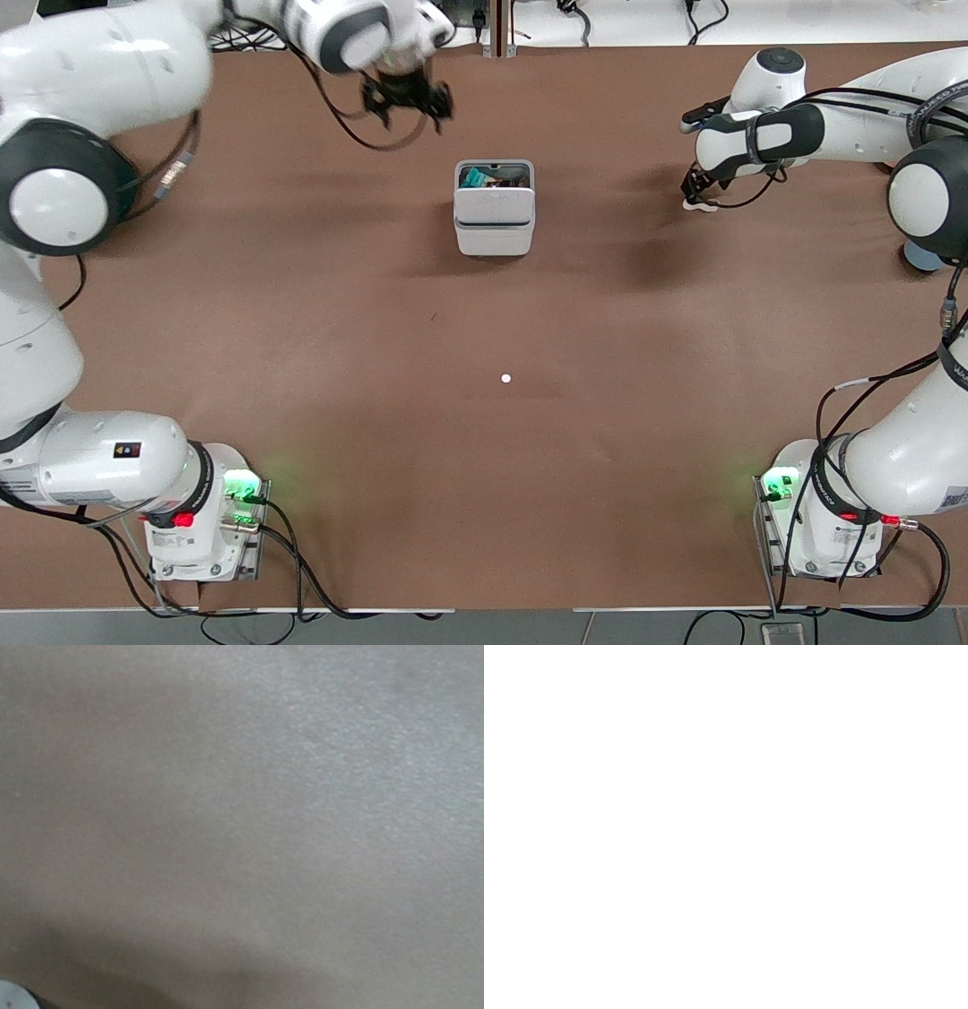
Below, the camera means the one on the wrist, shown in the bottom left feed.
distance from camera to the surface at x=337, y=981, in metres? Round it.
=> 0.17m.
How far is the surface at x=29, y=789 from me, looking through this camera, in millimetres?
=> 150mm.
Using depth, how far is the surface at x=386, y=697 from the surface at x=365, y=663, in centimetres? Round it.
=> 1cm.
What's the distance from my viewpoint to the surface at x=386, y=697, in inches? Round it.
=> 6in.
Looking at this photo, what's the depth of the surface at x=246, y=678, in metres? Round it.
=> 0.15m.
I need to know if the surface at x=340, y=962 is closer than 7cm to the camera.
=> Nope.
